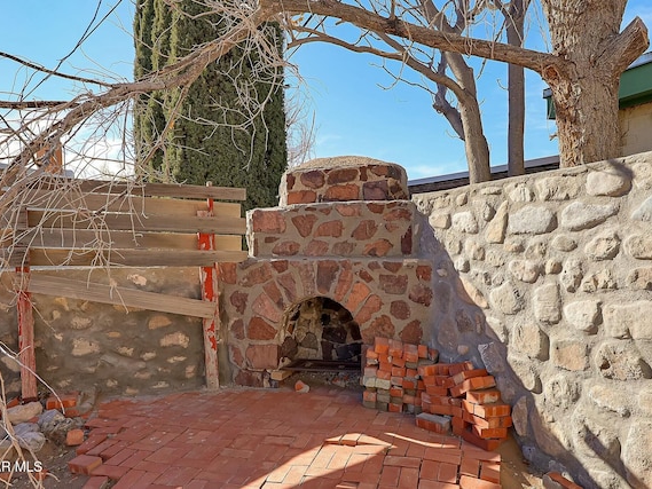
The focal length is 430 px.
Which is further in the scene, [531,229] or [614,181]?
[531,229]

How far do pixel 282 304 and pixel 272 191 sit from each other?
4661mm

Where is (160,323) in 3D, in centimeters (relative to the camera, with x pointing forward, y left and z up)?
(396, 151, -72)

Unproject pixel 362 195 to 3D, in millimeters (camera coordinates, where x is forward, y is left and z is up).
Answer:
(4248, -362, 485)

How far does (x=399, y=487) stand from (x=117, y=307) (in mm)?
2802

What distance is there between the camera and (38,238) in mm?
3432

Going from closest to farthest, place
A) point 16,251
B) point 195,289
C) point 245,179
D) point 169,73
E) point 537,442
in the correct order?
point 169,73 → point 537,442 → point 16,251 → point 195,289 → point 245,179

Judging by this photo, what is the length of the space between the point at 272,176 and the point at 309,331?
14.5 ft

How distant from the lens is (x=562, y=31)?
9.31 feet

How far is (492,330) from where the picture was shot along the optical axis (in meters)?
2.92

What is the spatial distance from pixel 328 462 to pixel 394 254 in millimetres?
1836

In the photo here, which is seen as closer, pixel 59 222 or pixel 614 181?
pixel 614 181

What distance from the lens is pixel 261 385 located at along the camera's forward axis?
4.10 metres

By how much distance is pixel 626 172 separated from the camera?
210 cm

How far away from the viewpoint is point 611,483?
2.18m

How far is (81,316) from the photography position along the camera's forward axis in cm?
372

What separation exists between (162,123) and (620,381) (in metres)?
8.16

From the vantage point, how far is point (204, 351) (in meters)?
4.09

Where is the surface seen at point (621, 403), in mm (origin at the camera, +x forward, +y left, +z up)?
(2123, -1462, -788)

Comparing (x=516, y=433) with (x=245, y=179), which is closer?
(x=516, y=433)

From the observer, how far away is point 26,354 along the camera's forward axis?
3424mm

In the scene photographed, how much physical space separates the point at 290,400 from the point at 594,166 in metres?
2.87

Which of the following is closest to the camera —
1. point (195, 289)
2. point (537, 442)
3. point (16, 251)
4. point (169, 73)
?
point (169, 73)
